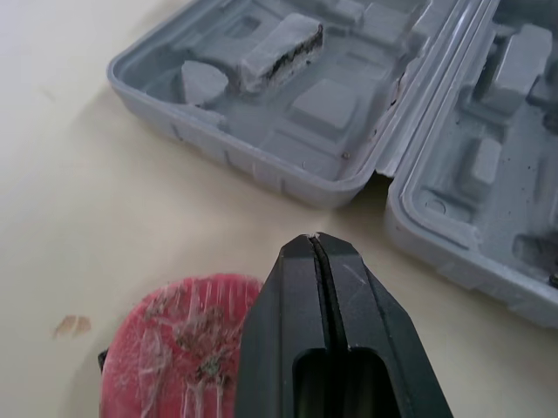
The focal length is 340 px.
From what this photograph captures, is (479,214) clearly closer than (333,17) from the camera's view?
Yes

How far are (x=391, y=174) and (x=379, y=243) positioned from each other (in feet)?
0.080

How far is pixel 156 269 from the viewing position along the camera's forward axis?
4.50 inches

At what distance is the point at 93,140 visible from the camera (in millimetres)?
140

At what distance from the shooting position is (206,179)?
13.2cm

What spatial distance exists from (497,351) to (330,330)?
2.90 inches

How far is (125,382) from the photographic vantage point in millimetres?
88

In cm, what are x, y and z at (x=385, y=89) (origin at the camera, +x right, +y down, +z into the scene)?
(5.0, -5.7, 16.4)

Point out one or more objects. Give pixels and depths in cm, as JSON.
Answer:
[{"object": "red disc", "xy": [174, 348], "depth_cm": 9.3}]

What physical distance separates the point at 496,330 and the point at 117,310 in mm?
119

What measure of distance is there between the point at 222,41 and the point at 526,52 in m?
0.152

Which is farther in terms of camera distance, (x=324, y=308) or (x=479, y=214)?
(x=479, y=214)

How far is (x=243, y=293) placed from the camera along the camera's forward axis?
10.1 centimetres

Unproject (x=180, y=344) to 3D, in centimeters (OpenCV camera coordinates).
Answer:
(-2.7, 3.7, 9.4)

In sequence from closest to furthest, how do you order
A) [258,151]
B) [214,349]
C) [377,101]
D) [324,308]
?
[324,308], [214,349], [258,151], [377,101]

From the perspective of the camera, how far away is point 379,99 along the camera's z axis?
0.159 metres

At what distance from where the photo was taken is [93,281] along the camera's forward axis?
112 millimetres

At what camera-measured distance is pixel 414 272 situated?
0.116 m
